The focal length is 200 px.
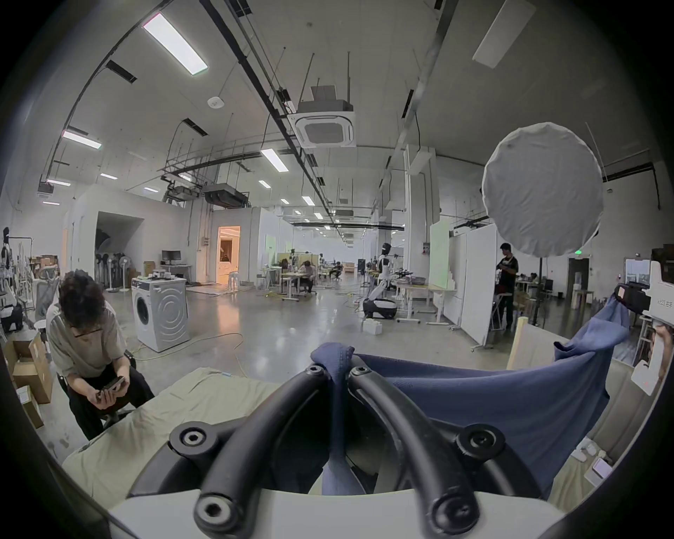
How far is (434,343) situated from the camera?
2661mm

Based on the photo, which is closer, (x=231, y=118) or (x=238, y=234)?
(x=231, y=118)

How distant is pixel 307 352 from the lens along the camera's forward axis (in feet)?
7.765

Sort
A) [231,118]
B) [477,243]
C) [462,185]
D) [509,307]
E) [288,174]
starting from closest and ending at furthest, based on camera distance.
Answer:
[477,243] → [509,307] → [231,118] → [462,185] → [288,174]

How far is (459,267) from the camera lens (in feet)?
11.130

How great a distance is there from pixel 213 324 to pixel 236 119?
18.183ft

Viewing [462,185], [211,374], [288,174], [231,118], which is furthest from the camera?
[288,174]

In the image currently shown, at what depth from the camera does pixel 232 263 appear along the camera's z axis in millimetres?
6883

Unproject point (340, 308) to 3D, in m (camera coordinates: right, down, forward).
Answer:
(0.075, 0.930, 4.762)

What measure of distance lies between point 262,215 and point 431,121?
631.4cm

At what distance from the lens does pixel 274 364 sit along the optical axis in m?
1.967

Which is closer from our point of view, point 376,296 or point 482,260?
point 482,260

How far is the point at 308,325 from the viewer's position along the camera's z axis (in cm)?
346.2

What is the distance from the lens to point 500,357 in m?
1.928

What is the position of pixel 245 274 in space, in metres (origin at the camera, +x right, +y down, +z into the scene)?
(-3.296, 0.149, 6.722)

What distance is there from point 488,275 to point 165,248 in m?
8.723

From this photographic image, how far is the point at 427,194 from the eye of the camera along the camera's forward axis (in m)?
5.645

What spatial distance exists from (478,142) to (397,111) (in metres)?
2.863

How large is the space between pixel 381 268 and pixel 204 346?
3388 millimetres

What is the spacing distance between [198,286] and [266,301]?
334.0 cm

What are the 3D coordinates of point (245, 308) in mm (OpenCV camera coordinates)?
(-2104, 874, 4220)

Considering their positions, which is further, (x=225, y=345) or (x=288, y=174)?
(x=288, y=174)

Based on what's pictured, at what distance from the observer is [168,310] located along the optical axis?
70.82 inches
